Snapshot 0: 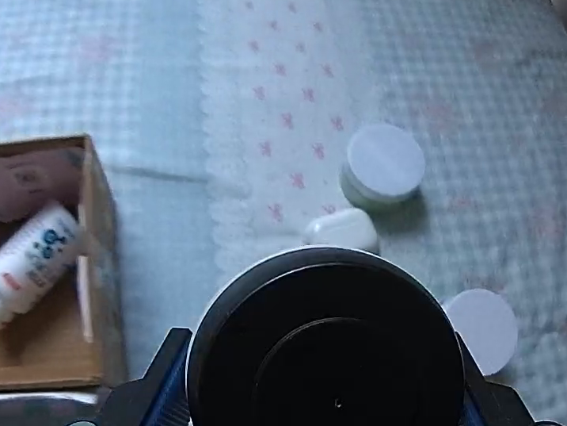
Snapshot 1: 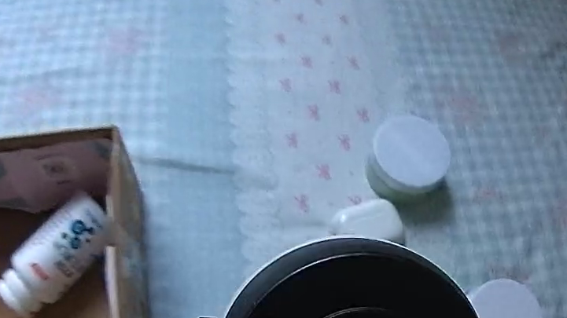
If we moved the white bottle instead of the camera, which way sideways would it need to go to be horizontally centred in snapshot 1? Right.
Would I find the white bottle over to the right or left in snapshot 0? Left.
